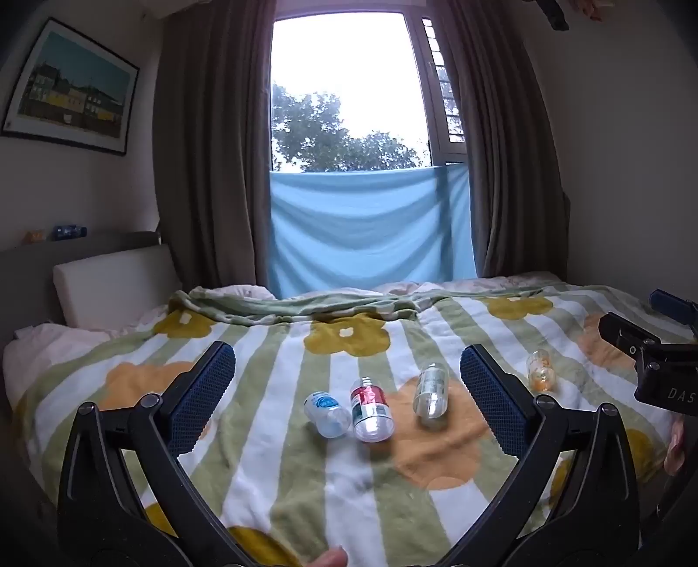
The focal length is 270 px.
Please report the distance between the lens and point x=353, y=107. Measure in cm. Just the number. 122.9
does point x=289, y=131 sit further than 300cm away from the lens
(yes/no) no
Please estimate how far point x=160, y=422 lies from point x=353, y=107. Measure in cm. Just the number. 152.1
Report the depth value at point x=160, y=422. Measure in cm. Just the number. 6.0
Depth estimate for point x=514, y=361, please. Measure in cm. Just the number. 54.1
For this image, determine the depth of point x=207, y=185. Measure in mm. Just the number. 1056
